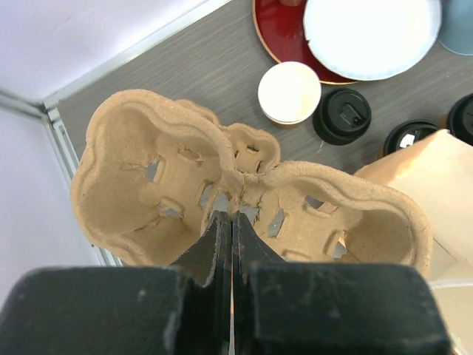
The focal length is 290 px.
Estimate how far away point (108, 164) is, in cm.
18.7
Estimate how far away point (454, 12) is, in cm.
43.5
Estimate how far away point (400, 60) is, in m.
0.456
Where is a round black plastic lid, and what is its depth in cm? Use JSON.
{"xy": [342, 116], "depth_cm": 45.8}
